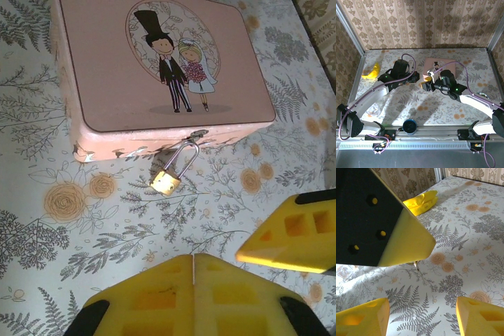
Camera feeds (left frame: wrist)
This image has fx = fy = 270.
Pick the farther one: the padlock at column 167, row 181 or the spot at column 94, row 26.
The padlock at column 167, row 181, it's more distant.
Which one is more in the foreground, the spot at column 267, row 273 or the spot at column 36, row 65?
The spot at column 36, row 65.
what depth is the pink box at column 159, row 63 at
That's 0.287 m.
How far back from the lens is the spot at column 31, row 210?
Its depth is about 0.278 m.
